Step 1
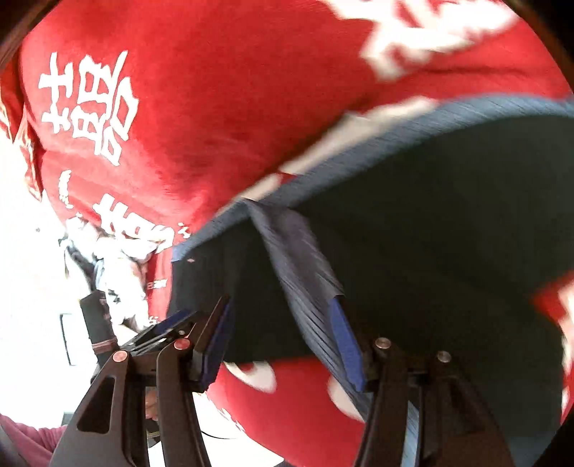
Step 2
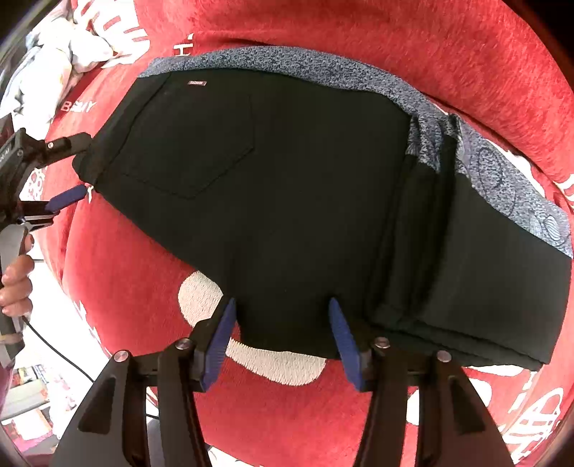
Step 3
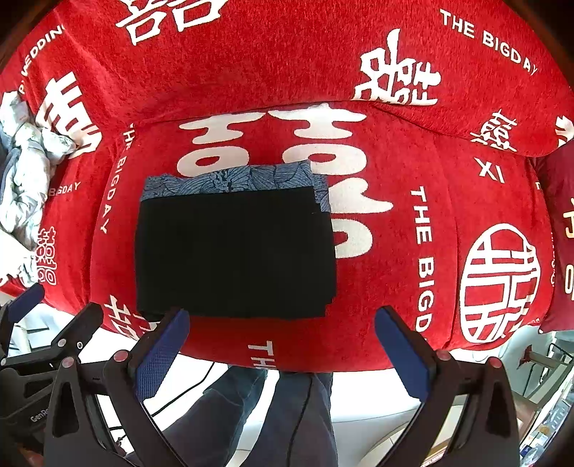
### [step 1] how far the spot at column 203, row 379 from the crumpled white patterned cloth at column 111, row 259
834 mm

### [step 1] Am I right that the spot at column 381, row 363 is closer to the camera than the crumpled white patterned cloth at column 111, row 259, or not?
yes

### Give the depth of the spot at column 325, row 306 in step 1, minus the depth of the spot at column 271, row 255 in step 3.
-106 mm

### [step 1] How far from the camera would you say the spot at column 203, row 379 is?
63 mm

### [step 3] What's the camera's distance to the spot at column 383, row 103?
326 mm

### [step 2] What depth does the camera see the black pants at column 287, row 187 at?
138 mm

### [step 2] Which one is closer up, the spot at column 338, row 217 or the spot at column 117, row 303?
the spot at column 338, row 217

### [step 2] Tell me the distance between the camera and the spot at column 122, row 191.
164 mm

